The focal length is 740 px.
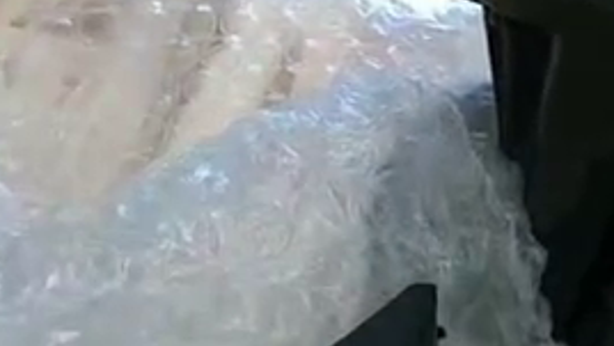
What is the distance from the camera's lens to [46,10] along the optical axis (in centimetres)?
31.7

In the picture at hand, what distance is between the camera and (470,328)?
153 mm

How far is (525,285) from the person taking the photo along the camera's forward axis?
152 millimetres

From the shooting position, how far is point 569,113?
122mm

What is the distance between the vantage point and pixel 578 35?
0.368 ft
